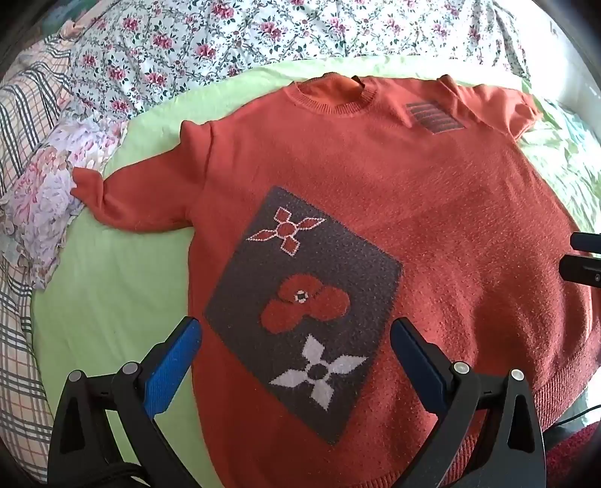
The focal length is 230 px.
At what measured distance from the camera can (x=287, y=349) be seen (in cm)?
17.6

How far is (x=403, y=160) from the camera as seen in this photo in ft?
0.89

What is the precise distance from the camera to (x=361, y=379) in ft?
0.50

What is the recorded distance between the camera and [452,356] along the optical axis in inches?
5.75

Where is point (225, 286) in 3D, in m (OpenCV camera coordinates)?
(-0.068, 0.034, 0.214)

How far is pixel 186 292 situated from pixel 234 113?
331mm

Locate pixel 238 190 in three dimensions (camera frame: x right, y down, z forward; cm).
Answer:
(-7.3, -7.7, 27.8)

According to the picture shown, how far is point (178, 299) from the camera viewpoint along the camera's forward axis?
0.722ft

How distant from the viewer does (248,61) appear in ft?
1.32

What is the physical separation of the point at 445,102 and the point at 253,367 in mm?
509

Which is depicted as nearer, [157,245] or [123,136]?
[157,245]

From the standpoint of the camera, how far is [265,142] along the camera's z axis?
320 millimetres

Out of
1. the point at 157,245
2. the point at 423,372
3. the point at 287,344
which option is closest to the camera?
the point at 423,372

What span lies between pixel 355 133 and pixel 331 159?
0.07 metres

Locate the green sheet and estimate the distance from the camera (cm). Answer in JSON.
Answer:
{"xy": [113, 300], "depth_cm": 23.5}

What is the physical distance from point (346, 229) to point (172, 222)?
0.716 ft

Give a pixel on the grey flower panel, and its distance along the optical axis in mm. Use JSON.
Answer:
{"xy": [301, 308], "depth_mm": 193}

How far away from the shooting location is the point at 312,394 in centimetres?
15.2

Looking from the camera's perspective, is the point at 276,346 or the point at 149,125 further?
the point at 149,125
